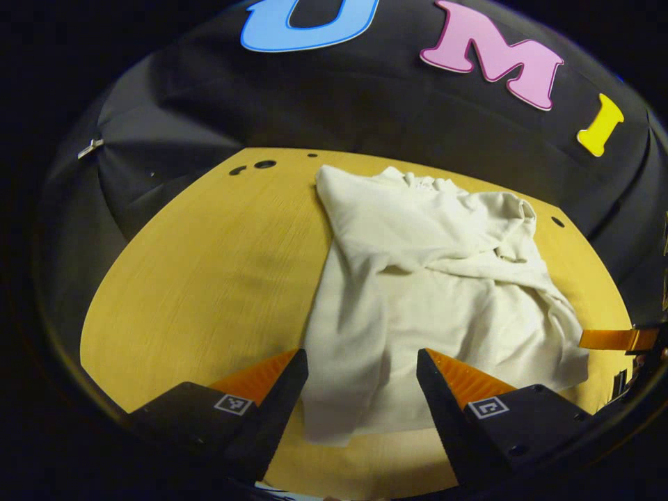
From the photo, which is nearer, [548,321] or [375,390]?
[375,390]

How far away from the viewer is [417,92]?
33.3cm

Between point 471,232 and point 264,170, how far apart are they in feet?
1.414

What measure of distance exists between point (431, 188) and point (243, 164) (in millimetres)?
438

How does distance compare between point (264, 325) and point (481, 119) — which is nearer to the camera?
point (264, 325)

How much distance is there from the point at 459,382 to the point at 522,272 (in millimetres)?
243

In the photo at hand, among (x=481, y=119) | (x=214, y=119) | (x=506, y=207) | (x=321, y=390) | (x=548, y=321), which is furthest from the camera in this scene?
(x=214, y=119)

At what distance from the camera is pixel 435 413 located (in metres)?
0.074

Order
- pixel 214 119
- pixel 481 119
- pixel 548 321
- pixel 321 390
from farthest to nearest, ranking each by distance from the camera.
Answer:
1. pixel 214 119
2. pixel 481 119
3. pixel 548 321
4. pixel 321 390

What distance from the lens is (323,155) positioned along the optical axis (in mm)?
522

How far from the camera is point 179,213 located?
333mm

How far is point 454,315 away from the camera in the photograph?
20.5 cm

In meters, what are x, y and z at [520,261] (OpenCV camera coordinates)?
(0.267, 0.017, 0.240)

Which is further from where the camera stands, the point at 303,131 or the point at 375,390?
the point at 303,131

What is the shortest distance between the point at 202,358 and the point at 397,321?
0.659 ft

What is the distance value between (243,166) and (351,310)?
1.463 ft

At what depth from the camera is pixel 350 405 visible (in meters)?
0.134

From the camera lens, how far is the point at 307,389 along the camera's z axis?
0.145m

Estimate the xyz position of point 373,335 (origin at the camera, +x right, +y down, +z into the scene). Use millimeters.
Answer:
(32, 85, 180)

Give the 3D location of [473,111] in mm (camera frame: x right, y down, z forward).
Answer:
(292, -361, 331)

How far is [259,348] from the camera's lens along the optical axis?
0.180 meters

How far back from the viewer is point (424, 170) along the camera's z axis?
19.69 inches

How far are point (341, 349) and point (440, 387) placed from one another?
103 millimetres
